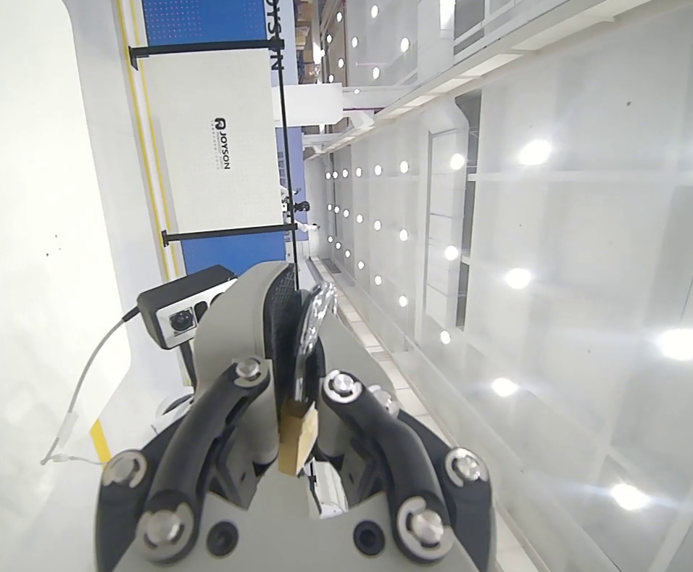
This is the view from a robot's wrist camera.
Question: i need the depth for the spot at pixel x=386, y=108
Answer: About 5.96 m.

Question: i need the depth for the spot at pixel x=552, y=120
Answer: About 4.03 m.

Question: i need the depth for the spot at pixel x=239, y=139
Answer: About 2.61 m.

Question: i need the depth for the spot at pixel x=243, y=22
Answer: About 2.41 m.

